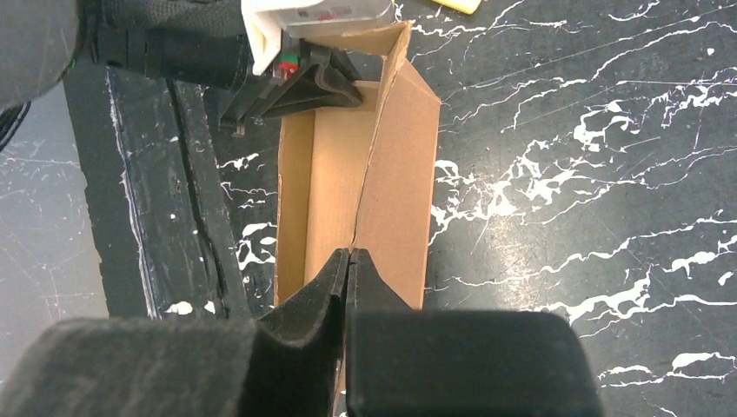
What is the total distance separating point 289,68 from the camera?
17.7 centimetres

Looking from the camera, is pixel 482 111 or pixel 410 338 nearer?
pixel 410 338

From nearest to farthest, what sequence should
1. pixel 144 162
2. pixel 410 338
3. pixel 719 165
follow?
pixel 410 338
pixel 719 165
pixel 144 162

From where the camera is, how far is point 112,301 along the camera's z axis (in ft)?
1.254

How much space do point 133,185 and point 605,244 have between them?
0.436 m

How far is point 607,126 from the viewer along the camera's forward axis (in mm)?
289

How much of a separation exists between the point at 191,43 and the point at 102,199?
11.77 inches

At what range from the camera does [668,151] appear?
0.280m

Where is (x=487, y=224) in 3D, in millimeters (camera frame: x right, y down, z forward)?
(96, 10, 307)

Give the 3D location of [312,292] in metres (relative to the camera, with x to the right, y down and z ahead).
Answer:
(-0.014, 0.020, 0.096)

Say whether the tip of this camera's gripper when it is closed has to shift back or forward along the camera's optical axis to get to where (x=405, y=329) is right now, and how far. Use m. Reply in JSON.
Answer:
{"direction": "back", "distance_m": 0.116}

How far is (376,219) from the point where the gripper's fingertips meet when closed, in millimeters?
47

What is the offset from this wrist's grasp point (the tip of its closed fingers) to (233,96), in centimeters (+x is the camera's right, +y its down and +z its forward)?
(-6.4, -7.9, 4.9)

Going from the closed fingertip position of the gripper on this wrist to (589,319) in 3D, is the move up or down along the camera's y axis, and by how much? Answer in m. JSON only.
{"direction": "down", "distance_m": 0.065}

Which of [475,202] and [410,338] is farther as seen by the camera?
[475,202]

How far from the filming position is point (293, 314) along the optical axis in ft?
0.267

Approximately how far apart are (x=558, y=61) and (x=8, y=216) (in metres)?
0.577

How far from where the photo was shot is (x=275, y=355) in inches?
1.59

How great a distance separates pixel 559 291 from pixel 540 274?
0.062 feet

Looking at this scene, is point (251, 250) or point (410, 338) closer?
point (410, 338)

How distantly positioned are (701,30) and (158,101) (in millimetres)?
473

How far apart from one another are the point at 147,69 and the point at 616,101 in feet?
1.039

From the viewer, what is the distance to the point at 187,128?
37.2 cm

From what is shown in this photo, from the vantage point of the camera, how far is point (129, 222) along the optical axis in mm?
380

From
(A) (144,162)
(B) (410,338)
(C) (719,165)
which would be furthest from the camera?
(A) (144,162)

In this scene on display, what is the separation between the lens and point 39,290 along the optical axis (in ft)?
1.321

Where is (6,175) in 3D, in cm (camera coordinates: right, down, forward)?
(-40.4, -4.1, 41.6)
